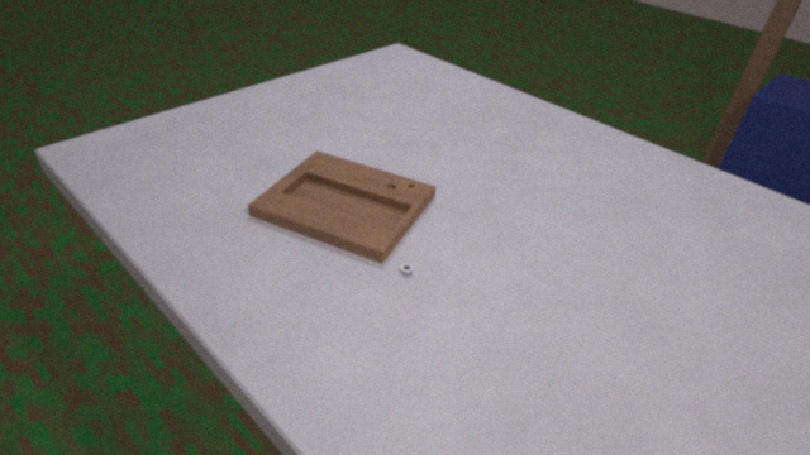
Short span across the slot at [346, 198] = 4 centimeters
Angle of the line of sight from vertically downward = 52°
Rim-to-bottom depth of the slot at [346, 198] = 1 centimeter
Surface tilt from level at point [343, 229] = 0°
